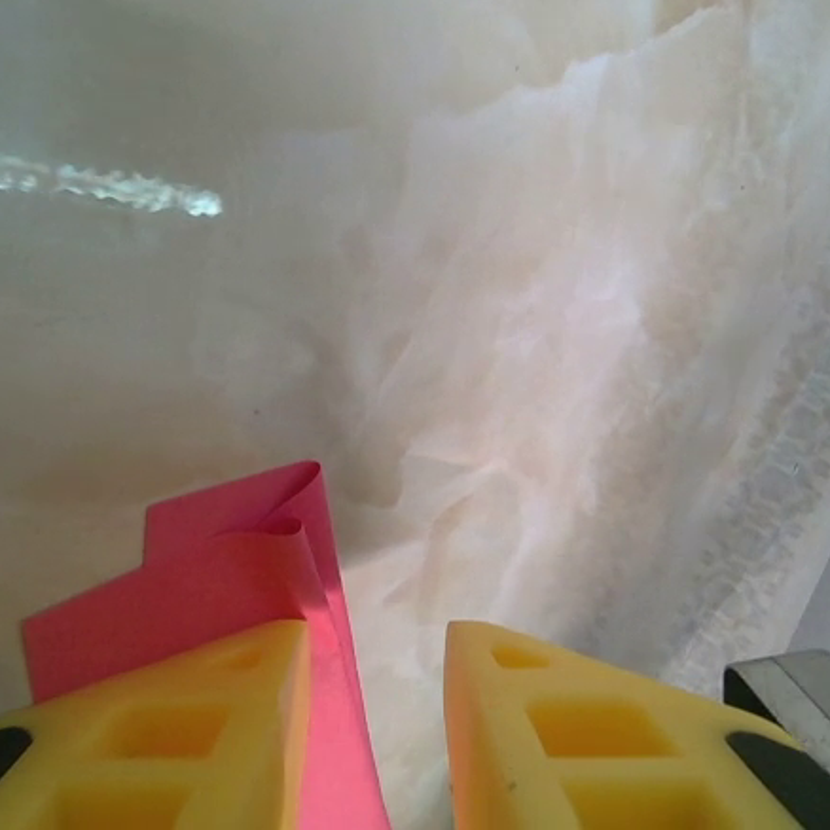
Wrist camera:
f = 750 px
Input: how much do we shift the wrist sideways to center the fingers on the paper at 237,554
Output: Left by 0.015 m
